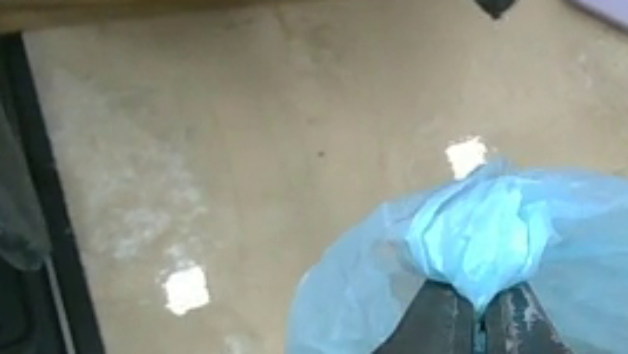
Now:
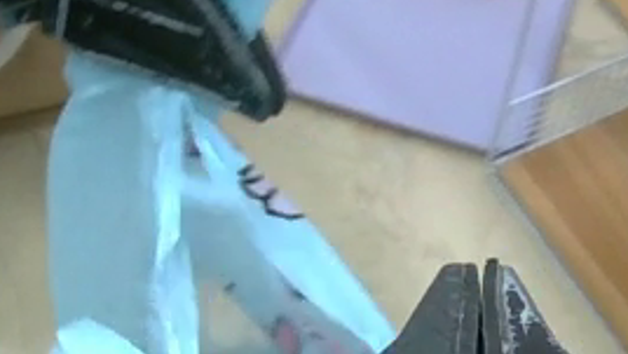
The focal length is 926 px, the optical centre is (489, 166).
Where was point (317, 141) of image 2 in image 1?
[596, 66]
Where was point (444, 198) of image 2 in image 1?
out of view
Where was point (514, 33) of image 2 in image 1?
out of view
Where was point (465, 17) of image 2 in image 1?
out of view
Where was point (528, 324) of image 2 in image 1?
on the gripper
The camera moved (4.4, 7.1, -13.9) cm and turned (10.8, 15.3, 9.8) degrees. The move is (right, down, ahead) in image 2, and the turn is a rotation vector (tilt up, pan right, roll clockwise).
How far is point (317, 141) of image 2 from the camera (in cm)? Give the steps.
Same point in image 1: (596, 66)
Lens distortion: small
With the camera's turn undone = (596, 66) rotated by (-10.8, -15.3, -9.8) degrees = (344, 246)
Disparity in y = 246 - 141 = 105 px
Pixels from centre = 246 - 166 = 80 px
Depth = (focal length · move down - pixels from centre · move ahead) / disparity = (926 · 7.1 - 80 · (-13.9)) / 105 = (6574.6 - (-1112)) / 105 = 7686.6 / 105 = 73.2 cm
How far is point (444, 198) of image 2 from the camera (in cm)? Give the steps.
Same point in image 1: out of view, so can't triangulate
Estimated depth ≈ 70.7 cm
